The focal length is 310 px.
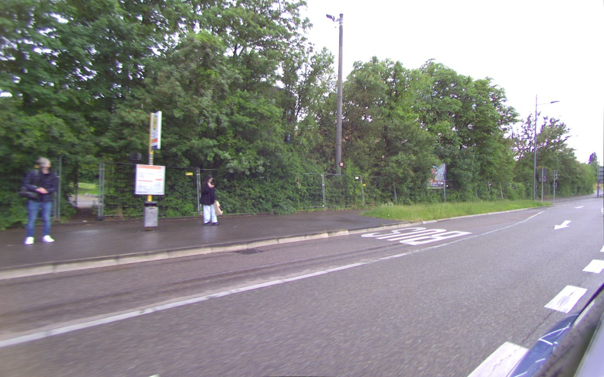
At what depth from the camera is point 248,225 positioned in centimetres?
1055

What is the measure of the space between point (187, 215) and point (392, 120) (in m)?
17.0

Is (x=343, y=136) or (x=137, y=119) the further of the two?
(x=343, y=136)

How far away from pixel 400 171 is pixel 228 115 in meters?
12.5

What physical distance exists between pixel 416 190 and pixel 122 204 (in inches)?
746

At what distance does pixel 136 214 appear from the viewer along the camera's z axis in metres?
11.4

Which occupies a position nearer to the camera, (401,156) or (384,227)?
(384,227)

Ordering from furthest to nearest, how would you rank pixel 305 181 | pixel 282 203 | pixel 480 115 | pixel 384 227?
pixel 480 115 → pixel 305 181 → pixel 282 203 → pixel 384 227

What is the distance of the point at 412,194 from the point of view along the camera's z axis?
75.7 ft

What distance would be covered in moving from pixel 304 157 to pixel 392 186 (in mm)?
7907

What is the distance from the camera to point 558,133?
41956 mm

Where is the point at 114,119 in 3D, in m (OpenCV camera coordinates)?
(-5.93, -2.04, 10.11)

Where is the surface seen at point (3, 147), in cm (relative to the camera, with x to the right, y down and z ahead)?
(-816, -101, 864)

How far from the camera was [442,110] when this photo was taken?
2817 centimetres

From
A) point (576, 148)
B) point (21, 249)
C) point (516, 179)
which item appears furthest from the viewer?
point (576, 148)

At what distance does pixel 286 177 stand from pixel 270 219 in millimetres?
4052

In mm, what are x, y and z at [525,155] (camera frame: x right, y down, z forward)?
(32414, -4004, 44454)

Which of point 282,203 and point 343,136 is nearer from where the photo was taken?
point 282,203

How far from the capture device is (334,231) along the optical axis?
33.7 ft

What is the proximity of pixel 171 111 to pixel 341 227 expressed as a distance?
7.12 meters

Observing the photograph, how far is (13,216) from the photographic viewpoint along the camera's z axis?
8901 mm

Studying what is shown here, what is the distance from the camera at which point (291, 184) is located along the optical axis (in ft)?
52.6

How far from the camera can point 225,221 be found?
11.4 metres
